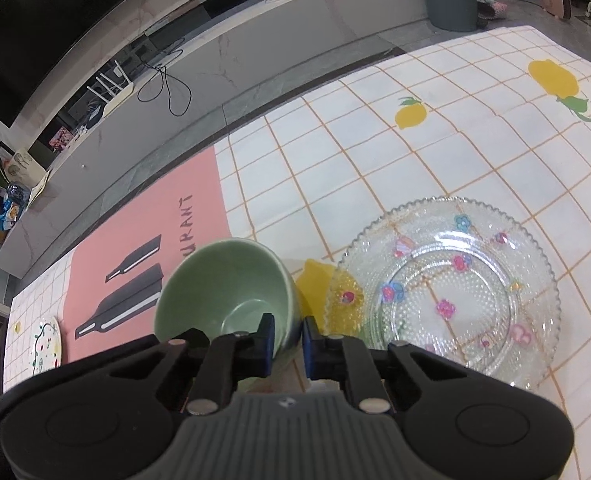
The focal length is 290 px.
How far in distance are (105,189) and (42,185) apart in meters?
0.39

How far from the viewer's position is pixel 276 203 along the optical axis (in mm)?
238

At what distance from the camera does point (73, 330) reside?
278 millimetres

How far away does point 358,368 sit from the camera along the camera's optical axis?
0.07 m

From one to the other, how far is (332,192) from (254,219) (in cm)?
6.7

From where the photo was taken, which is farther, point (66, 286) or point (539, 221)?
point (66, 286)

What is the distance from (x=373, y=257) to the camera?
0.609 ft

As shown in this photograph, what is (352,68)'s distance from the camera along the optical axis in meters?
0.94

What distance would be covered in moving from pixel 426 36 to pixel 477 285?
4.049ft

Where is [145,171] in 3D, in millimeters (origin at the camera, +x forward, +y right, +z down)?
(1155, -657, -309)

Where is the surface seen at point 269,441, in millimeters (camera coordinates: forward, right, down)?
(44, -5, 36)

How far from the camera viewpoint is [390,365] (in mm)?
81

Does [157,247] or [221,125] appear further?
[221,125]

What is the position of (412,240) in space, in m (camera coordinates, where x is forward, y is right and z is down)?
(0.180, 0.076, 0.000)

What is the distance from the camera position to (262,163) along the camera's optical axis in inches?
10.58

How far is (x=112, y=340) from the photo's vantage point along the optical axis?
0.792ft

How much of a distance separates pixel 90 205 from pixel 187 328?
152.8cm

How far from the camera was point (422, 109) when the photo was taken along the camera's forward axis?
9.02 inches

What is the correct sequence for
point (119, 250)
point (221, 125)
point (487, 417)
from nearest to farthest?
point (487, 417), point (119, 250), point (221, 125)

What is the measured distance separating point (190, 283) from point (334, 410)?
0.437ft

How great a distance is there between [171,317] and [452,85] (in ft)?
1.01

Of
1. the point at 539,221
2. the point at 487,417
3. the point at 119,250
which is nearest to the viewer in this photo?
the point at 487,417

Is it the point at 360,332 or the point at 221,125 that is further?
the point at 221,125
